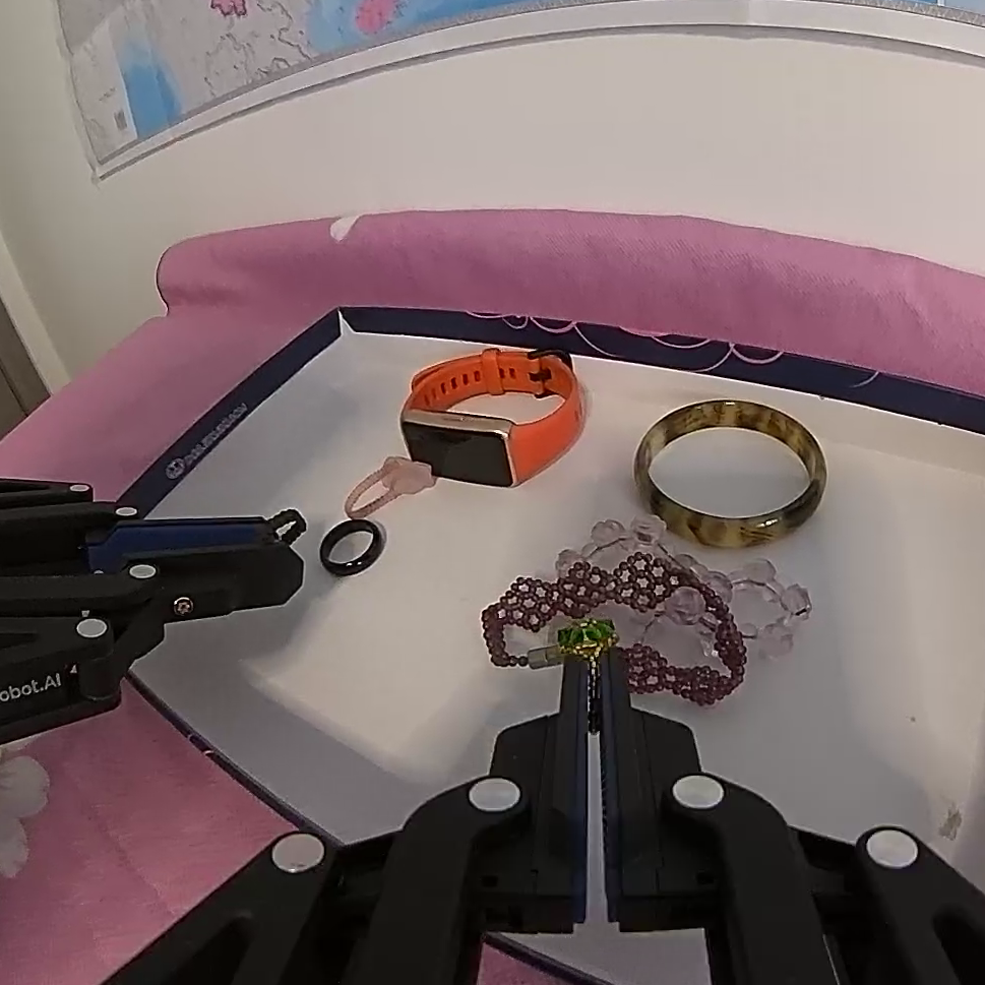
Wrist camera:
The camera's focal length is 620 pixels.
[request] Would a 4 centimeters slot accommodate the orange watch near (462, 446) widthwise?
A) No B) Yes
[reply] A
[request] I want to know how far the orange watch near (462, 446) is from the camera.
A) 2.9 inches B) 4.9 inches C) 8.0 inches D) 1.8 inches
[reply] C
